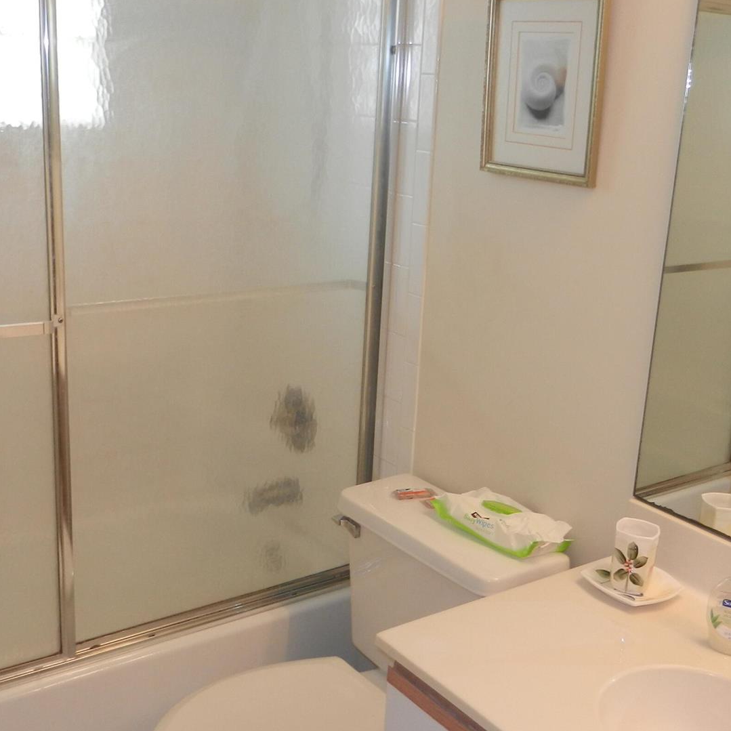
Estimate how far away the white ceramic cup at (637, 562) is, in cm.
163.8
